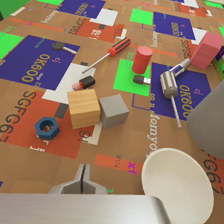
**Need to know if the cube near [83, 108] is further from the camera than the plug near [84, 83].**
nope

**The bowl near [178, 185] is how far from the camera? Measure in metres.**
0.17 metres.

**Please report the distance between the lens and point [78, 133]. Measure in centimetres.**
The depth is 19 centimetres.

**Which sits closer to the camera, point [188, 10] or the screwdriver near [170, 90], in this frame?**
The screwdriver near [170, 90] is closer.

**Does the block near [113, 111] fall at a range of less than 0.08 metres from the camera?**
nope

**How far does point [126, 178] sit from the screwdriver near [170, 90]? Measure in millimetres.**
Close to 150 millimetres.

